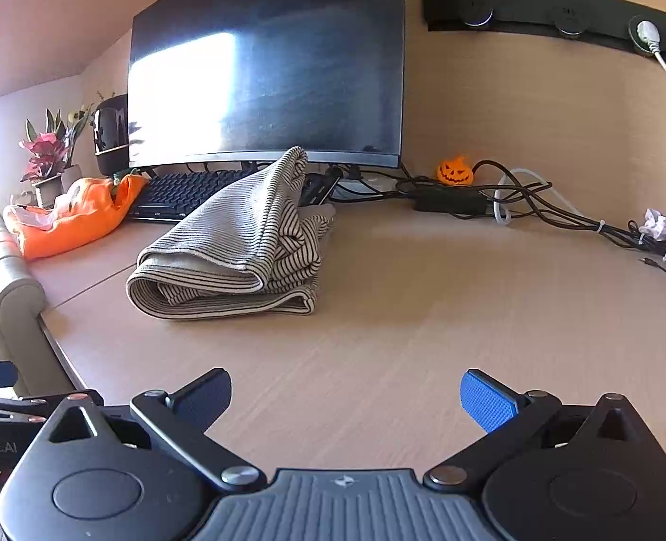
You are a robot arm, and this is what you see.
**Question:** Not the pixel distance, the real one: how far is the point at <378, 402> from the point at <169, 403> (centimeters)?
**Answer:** Around 14.1 cm, point to point.

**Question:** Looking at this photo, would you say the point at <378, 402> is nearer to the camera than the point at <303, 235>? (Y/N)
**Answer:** Y

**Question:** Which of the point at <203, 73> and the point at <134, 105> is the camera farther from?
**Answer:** I think the point at <134, 105>.

